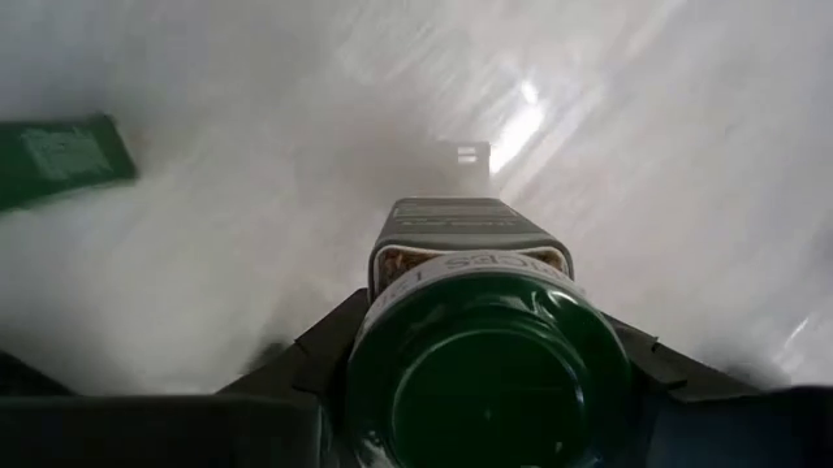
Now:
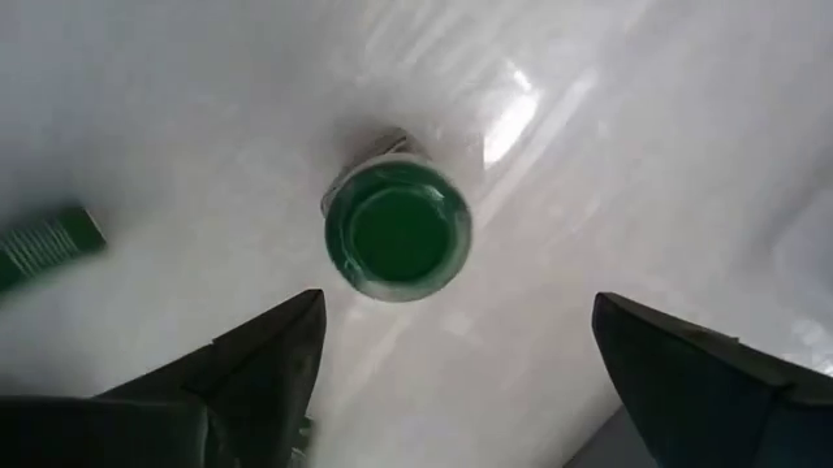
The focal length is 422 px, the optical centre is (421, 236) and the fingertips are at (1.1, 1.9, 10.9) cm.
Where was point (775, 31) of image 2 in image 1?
out of view
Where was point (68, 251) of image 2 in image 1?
[98, 168]
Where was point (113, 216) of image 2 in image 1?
[144, 136]
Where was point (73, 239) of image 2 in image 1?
[104, 154]
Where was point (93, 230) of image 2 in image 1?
[121, 150]
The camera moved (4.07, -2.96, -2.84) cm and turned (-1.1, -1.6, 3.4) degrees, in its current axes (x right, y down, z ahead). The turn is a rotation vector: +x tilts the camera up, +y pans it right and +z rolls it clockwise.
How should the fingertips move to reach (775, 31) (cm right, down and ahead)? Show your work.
Same point in image 1: out of view, so can't triangulate
Depth ≈ 22.4 cm
Right of the camera ≈ 19.0 cm
Down from the camera ≈ -11.0 cm
Offset = (right, down, depth) - fingertips = (19.0, -11.0, 22.4) - (1.1, 1.9, 10.9) = (17.9, -12.9, 11.5) cm
Between the fingers? no
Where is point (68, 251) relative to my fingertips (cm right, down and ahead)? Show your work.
Same point in image 1: (98, 168)
Lens distortion: small
Without the rotation = (98, 168) rotated by (1.1, 1.6, -3.4) degrees = (112, 180)
Parallax in y = 180 - 251 = -71 px
Pixels from centre = 180 - 236 = -56 px
Depth = (focal length · move down - pixels from centre · move ahead) / parallax = (422 · (-2.96) - (-56) · (-2.84)) / (-71) = (-1249.12 - 159.04) / (-71) = -1408.16 / (-71) = 19.8 cm
Right of the camera ≈ -16.8 cm
Down from the camera ≈ 0.7 cm
Offset = (right, down, depth) - fingertips = (-16.8, 0.7, 19.8) - (1.1, 1.9, 10.9) = (-17.9, -1.2, 8.9) cm
Between the fingers? no
